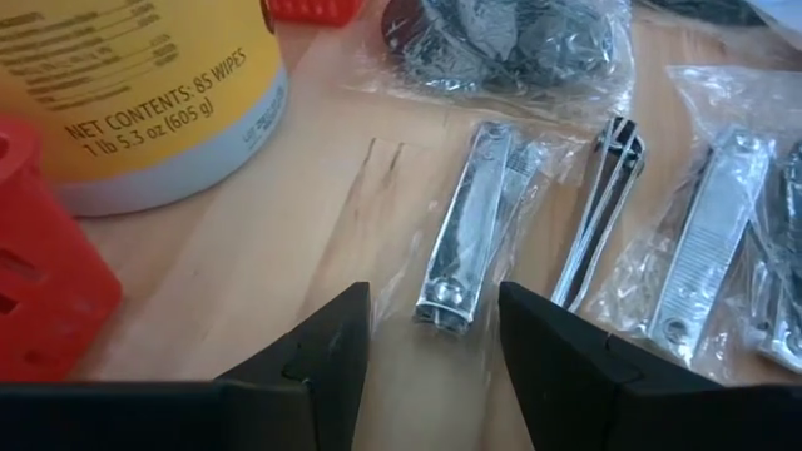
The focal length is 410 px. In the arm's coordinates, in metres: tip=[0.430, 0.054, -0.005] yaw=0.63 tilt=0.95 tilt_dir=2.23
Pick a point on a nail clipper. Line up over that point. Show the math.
Nail clipper: at (463, 238)
Where the gripper would land: (441, 300)
Offset right in the picture ≈ 0.008 m
Offset up in the picture ≈ 0.019 m
Picture right, in the arm's axes = (cos(yaw), sin(yaw)) = (cos(0.63), sin(0.63)) = (0.808, 0.589)
Picture up, in the arm's axes = (-sin(yaw), cos(yaw)) = (-0.589, 0.808)
Move = offset right × picture right + offset up × picture up = 0.008 × (0.808, 0.589) + 0.019 × (-0.589, 0.808) = (-0.005, 0.020) m
New position = tip + move = (0.430, 0.054) + (-0.005, 0.020) = (0.425, 0.074) m
Distance to move = √((-0.005)² + 0.020²) = 0.021 m
Already lined up (within 0.02 m)? 0.021 ≥ 0.02, so no
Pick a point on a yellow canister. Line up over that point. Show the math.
Yellow canister: at (138, 87)
Where the gripper would land: (441, 300)
Offset right in the picture ≈ -0.077 m
Offset up in the picture ≈ 0.044 m
Picture right, in the arm's axes = (cos(yaw), sin(yaw)) = (cos(0.63), sin(0.63)) = (0.808, 0.589)
Picture up, in the arm's axes = (-sin(yaw), cos(yaw)) = (-0.589, 0.808)
Move = offset right × picture right + offset up × picture up = -0.077 × (0.808, 0.589) + 0.044 × (-0.589, 0.808) = (-0.088, -0.010) m
New position = tip + move = (0.430, 0.054) + (-0.088, -0.010) = (0.342, 0.044) m
Distance to move = √((-0.088)² + (-0.010)²) = 0.089 m
Already lined up (within 0.02 m)? 0.089 ≥ 0.02, so no
